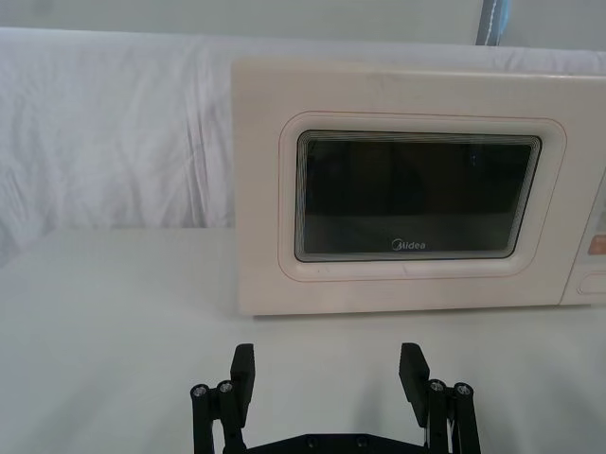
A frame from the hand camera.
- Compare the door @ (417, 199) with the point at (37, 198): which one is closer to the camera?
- The door @ (417, 199)
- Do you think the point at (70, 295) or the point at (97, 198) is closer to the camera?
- The point at (70, 295)
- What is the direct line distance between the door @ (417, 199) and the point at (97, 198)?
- 0.566 meters
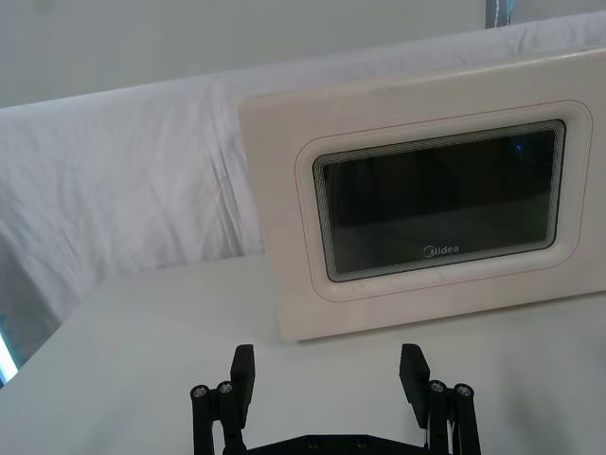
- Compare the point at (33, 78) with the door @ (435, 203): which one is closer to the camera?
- The door @ (435, 203)
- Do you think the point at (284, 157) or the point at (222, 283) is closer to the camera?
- The point at (284, 157)
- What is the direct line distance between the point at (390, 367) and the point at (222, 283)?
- 0.303 meters
